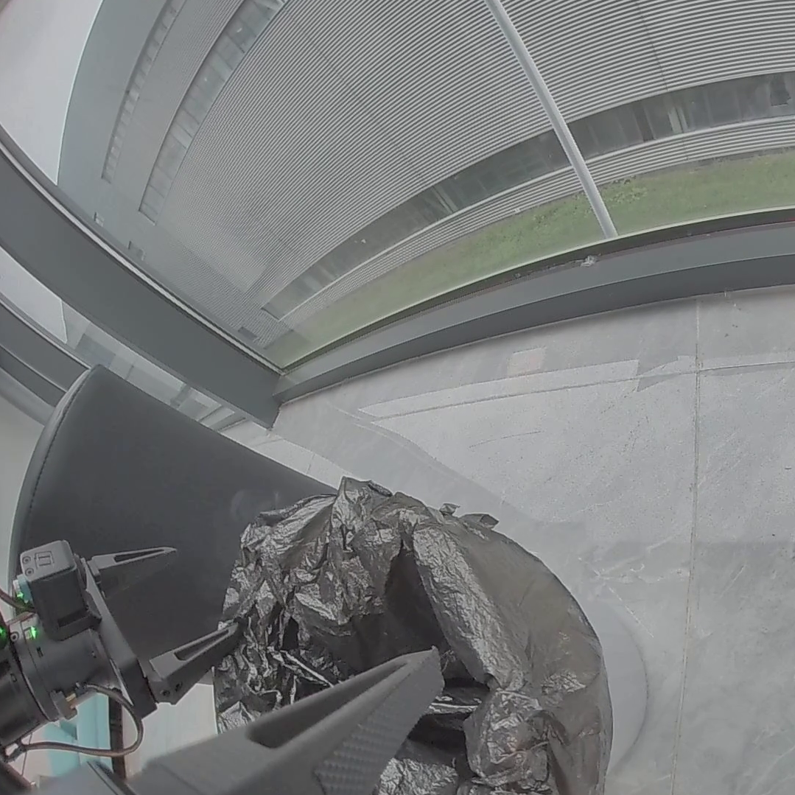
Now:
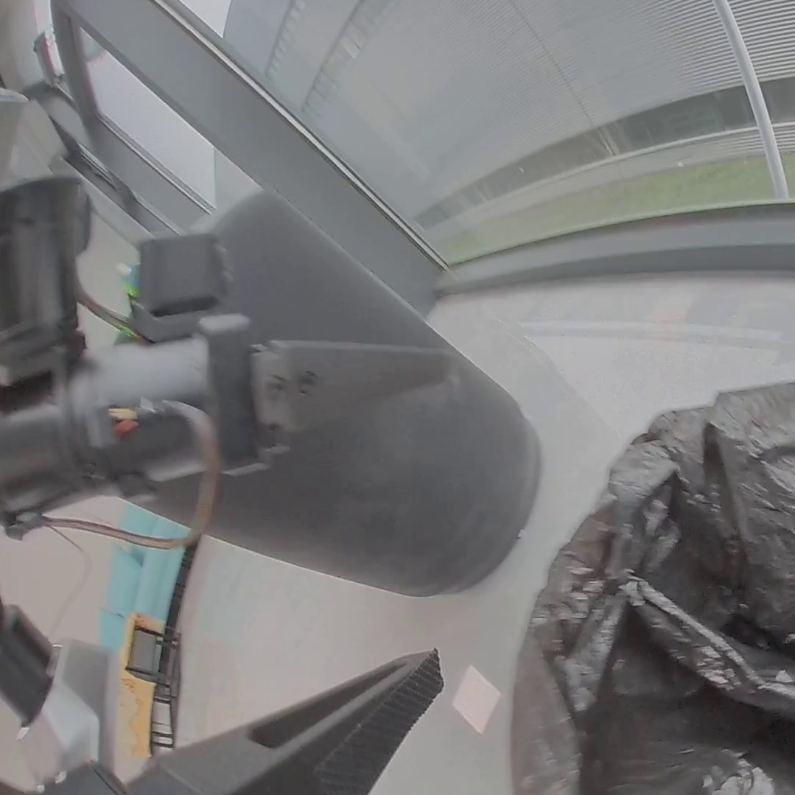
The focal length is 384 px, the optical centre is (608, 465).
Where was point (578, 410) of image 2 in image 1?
[398, 489]
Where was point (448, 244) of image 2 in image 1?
[278, 349]
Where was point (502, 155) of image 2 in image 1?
[302, 266]
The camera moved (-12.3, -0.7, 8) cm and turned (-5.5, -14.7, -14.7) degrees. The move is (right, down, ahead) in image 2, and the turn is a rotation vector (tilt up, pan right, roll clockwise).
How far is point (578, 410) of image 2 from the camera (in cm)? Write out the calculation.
Match in image 1: (398, 489)
Lens distortion: too large to triangulate
Estimated depth ≈ 52.2 cm
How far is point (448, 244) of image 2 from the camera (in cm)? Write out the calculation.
Match in image 1: (278, 349)
Lens distortion: too large to triangulate
Estimated depth ≈ 87.4 cm
